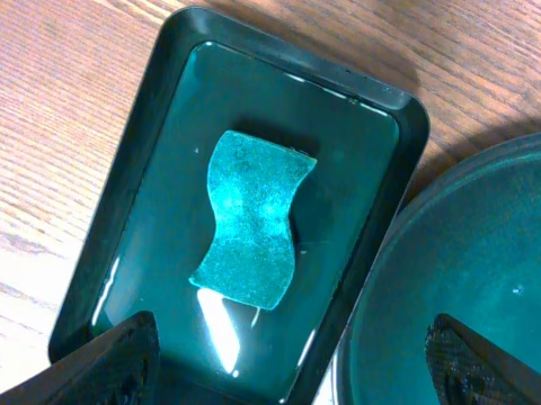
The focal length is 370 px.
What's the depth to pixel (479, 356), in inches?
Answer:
~2.7 in.
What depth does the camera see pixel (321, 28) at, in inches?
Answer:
~10.8 in.
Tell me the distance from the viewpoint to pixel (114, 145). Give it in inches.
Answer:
~11.3 in.
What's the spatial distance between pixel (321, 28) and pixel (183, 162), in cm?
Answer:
~14.6 cm.
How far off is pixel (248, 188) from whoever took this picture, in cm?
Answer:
~25.2 cm.
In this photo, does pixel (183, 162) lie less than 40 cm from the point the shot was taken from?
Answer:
Yes.
